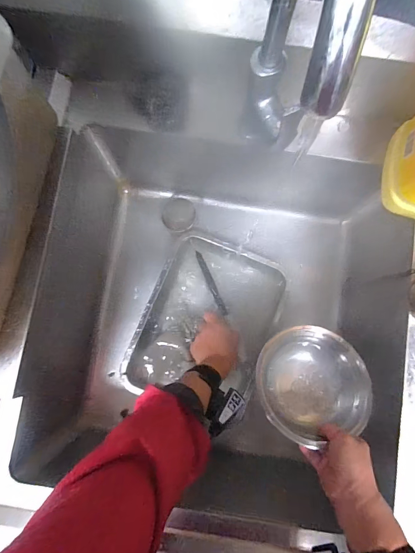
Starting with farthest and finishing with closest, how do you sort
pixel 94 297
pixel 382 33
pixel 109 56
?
pixel 94 297, pixel 109 56, pixel 382 33

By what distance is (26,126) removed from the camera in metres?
0.416

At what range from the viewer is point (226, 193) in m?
0.766

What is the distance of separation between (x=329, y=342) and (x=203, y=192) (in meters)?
0.431

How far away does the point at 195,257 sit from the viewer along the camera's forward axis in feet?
2.300

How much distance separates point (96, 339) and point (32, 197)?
1.092 ft

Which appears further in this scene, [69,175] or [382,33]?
[69,175]

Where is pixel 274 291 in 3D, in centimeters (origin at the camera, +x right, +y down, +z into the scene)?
(14.0, 3.1, 69.4)

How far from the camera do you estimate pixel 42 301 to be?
1.554 feet

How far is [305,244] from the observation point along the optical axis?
0.730m

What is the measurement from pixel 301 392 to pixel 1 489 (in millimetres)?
448

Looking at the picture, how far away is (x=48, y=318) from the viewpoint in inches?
19.58

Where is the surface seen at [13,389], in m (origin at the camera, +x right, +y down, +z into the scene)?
(-0.252, 0.148, 0.436)

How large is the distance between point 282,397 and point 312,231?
36.8 cm

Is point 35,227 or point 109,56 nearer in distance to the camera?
point 35,227

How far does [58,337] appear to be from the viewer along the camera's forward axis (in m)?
0.542

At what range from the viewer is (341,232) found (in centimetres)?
72.5

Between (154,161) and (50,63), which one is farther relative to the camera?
(154,161)

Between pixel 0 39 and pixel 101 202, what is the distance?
1.083 ft

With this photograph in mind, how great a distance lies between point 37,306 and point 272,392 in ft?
1.226

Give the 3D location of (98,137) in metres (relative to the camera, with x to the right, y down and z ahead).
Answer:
(-0.182, -0.232, 0.559)

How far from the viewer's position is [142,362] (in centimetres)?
65.9

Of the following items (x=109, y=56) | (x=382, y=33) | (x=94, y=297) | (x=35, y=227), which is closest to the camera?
(x=382, y=33)
